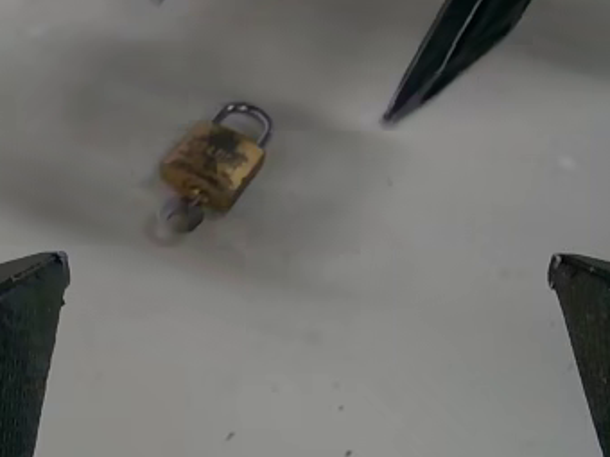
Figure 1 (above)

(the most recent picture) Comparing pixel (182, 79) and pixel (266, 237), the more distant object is pixel (182, 79).
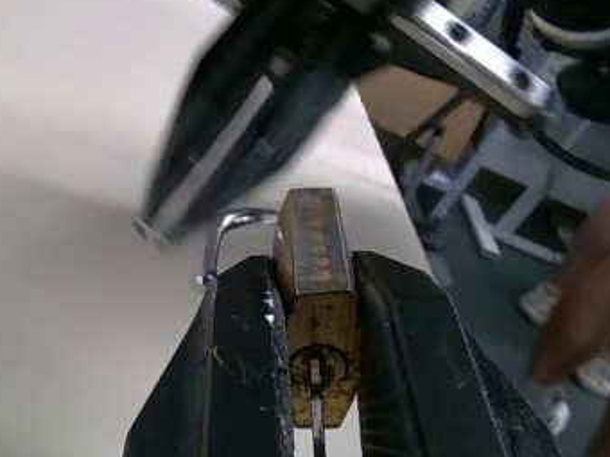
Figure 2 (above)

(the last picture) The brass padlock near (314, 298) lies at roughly 9.0 cm from the camera.
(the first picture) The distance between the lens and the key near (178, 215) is 19.4 cm.
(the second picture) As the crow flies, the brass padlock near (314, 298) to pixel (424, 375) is 2.3 cm.
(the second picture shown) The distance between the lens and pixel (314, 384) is 9.2 cm.
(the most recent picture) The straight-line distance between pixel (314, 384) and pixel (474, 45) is 10.7 cm.
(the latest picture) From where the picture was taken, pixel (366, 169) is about 41.6 cm away.
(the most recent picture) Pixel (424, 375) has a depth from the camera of 7.0 cm.
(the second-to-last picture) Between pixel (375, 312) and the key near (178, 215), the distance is 5.9 cm.
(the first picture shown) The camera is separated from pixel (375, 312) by 18.8 cm.
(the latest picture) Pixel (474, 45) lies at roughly 17.0 cm from the camera.
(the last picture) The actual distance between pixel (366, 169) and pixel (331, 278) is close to 32.8 cm.
